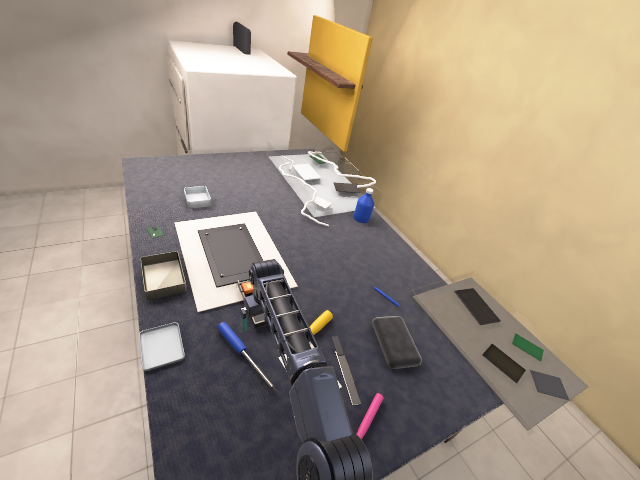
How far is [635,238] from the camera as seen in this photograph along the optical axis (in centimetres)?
173.9

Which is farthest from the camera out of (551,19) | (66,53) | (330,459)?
(66,53)

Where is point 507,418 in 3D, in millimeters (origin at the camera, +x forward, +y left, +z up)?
(2004, -1163, -1107)

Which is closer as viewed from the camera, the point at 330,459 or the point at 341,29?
the point at 330,459

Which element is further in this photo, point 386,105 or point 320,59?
point 386,105

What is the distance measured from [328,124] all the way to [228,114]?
92.4 centimetres

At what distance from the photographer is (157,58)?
8.844 feet

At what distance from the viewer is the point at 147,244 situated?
1617 mm

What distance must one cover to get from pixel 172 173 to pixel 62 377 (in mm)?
1328

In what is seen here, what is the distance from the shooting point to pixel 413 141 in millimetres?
3027

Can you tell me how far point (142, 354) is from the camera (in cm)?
117.9

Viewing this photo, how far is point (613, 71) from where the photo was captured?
67.03 inches

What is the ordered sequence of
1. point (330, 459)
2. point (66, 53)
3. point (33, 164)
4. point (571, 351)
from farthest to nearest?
point (33, 164) > point (66, 53) > point (571, 351) > point (330, 459)

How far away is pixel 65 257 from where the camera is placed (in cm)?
240.4

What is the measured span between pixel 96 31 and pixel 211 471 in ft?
9.880

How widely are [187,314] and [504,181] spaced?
2239mm

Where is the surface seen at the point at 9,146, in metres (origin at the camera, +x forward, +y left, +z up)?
(2.621, 2.519, 0.758)

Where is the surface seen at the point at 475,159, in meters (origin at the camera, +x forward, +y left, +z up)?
(2.495, -1.201, 0.622)

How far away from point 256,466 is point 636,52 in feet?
8.156

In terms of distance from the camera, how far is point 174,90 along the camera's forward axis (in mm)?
2456

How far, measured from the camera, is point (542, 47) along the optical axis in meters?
1.971

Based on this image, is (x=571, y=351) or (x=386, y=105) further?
(x=386, y=105)

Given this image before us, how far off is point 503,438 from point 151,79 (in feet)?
12.099
